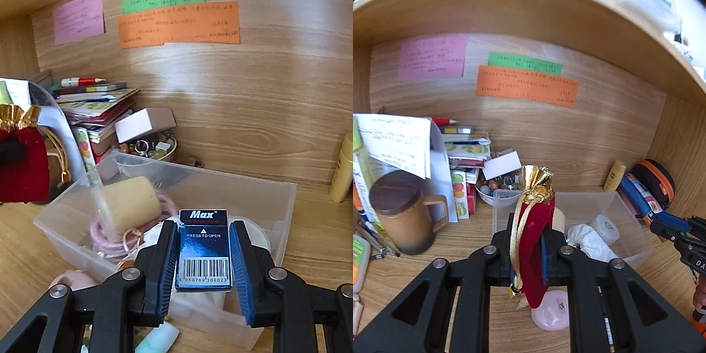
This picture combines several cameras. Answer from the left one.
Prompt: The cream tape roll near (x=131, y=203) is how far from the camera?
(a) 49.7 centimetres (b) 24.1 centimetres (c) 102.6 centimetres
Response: b

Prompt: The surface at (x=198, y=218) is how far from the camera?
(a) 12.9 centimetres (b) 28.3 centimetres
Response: a

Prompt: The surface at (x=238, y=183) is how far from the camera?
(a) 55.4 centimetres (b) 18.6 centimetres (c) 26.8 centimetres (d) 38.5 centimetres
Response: c

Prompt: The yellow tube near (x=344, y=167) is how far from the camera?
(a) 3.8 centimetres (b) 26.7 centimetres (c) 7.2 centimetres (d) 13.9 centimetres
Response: b

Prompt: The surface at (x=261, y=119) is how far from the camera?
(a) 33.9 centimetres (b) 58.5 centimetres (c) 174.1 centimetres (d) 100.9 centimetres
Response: a

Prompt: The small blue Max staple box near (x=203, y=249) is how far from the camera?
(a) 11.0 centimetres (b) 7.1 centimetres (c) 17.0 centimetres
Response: a

